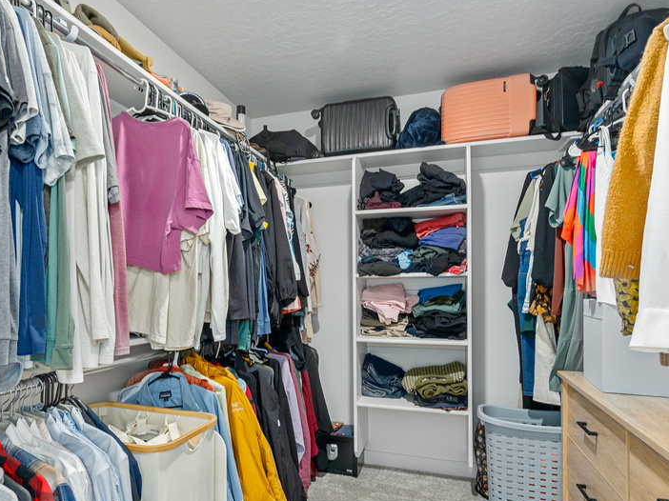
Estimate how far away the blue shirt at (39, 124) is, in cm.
101.3
